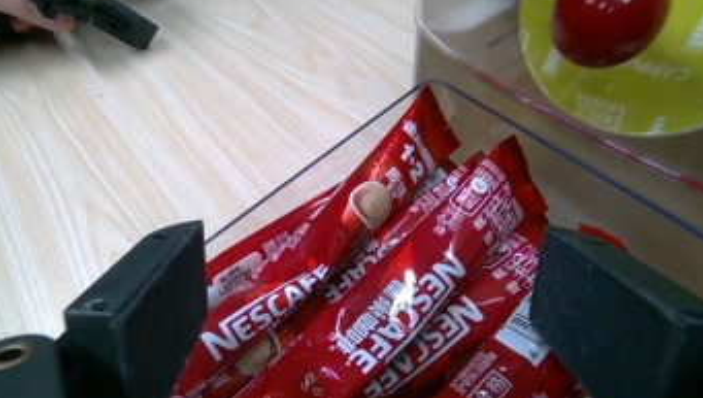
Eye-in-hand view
Query: Say which is more distant from the camera: pixel (516, 34) or pixel (221, 116). Reply in plain English.
Result: Depth comparison of pixel (516, 34) and pixel (221, 116): the farther is pixel (221, 116).
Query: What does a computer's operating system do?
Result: It manages the computer's hardware and lets other programs run on it.
Query: Less than 40 cm between the lens and pixel (374, 118)?
Result: Yes.
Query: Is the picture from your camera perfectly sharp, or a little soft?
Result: It is a little soft and grainy, though the larger lettering is still readable.
Query: Where along the depth axis is the red coffee sticks at (384, 318), counting from the camera? Reply in plain English.
Result: The red coffee sticks at (384, 318) have a depth from the camera of 11.4 cm.
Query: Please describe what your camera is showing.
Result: My dark gripper jaws are positioned over a see-through container of red Nescafe sticks on a pale wood-grain surface, with a yellow-green disc and a glossy red ball at the upper right.
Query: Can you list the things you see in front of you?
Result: I see red Nescafe sachets in a clear container, a light wood-look surface, a round yellow-green item with a shiny red ball in front of it, dark gripper jaws, and part of a hand near a black object.
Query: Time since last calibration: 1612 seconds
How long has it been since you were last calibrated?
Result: 1612 seconds
